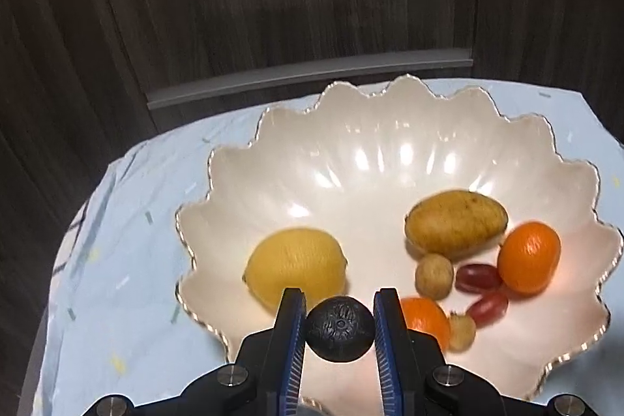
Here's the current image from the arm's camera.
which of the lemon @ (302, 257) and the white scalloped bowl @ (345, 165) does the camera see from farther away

The white scalloped bowl.

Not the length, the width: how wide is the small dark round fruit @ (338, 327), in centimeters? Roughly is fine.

Approximately 2 centimeters.

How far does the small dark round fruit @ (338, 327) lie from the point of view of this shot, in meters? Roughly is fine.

Approximately 0.11 meters.

